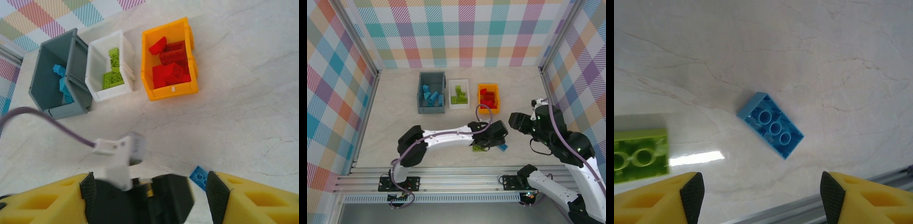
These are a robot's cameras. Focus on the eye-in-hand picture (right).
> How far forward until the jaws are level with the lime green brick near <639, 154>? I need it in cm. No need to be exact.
Approx. 4 centimetres.
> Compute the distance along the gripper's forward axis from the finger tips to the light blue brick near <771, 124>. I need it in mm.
Roughly 77 millimetres ahead of the tips.
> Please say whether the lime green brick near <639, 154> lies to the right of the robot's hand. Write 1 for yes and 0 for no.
0
